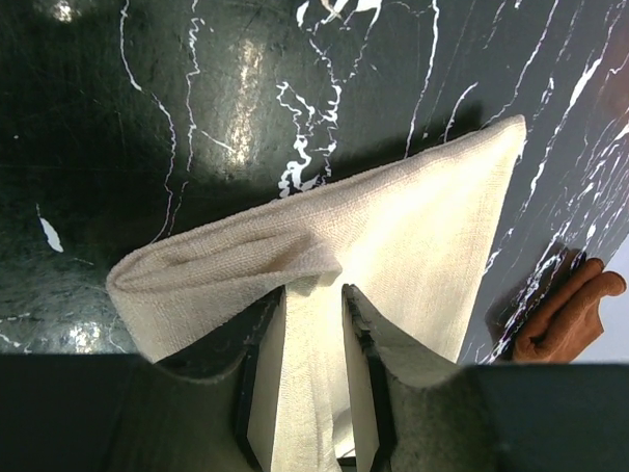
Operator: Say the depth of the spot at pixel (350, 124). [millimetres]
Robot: 139
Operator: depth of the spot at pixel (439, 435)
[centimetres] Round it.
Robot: 5
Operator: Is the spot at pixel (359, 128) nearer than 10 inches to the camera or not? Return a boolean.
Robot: True
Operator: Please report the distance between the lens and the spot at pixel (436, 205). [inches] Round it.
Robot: 7
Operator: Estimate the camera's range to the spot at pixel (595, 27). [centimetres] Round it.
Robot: 20
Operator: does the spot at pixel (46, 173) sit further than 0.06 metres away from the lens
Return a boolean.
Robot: True
